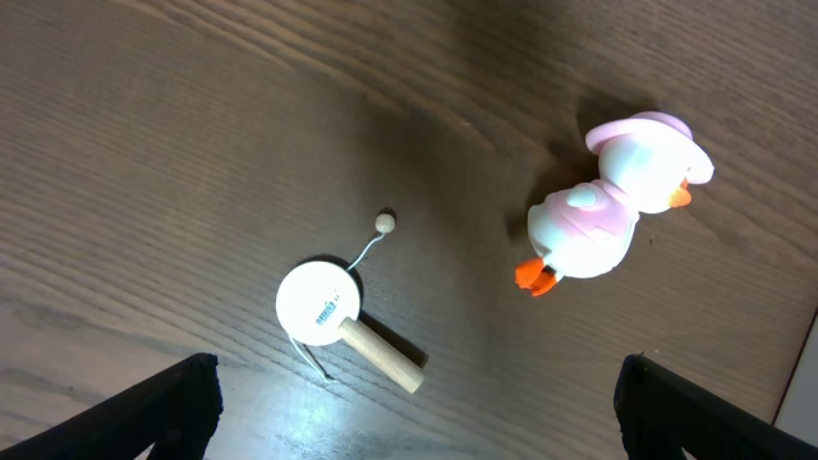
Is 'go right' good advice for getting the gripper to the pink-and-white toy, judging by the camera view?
Yes
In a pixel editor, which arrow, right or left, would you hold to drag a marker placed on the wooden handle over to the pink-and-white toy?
Right
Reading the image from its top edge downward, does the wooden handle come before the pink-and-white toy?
No
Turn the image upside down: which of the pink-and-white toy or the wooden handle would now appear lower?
The pink-and-white toy
